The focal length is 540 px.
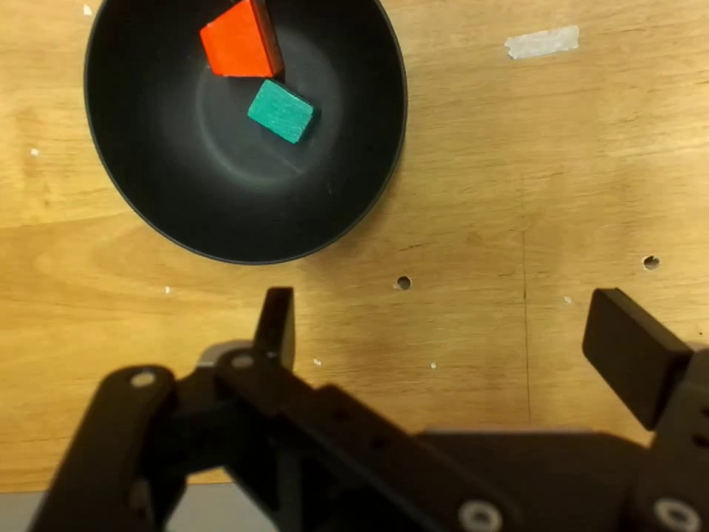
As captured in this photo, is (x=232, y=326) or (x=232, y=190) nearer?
(x=232, y=190)

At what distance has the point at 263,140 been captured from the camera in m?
0.34

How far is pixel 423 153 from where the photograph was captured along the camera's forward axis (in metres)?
0.34

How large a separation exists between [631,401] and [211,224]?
0.817 feet

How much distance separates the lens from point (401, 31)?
32.3cm

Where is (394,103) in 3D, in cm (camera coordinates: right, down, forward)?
(2.1, -8.5, 28.5)

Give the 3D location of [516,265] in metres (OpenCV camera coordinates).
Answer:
(0.107, 0.000, 0.359)

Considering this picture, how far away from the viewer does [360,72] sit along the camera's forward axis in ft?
1.04

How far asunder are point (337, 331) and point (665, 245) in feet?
0.72

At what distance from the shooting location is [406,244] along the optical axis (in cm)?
36.0

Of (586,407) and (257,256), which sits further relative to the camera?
(586,407)

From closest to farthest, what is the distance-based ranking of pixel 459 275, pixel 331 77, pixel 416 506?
pixel 416 506, pixel 331 77, pixel 459 275

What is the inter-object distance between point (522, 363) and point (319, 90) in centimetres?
22.8

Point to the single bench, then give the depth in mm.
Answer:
[55,295], 387 mm

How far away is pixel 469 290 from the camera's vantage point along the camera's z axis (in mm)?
366

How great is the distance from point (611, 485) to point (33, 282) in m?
0.41

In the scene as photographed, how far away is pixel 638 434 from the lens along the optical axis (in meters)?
0.39

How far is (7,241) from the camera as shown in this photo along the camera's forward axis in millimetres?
377
